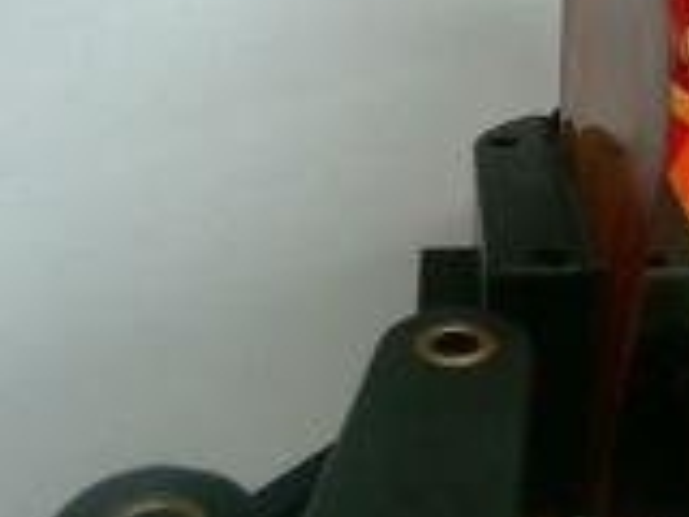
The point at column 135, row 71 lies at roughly 219mm from the camera.
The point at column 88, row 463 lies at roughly 171mm from the camera.
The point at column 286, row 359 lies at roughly 185mm from the camera.
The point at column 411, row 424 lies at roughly 65mm from the camera.
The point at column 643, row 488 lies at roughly 82mm from the camera.
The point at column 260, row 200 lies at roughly 204mm from the camera.
